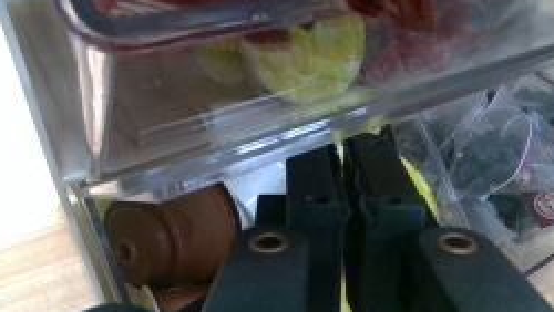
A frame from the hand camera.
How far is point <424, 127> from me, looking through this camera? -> Depth: 20.9 cm.
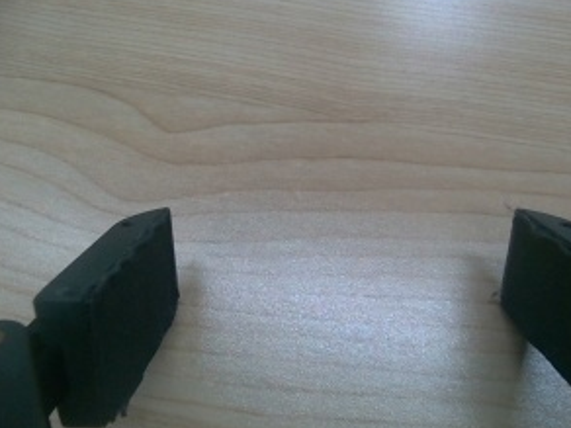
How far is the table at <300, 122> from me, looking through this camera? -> Depth: 12.9 cm.
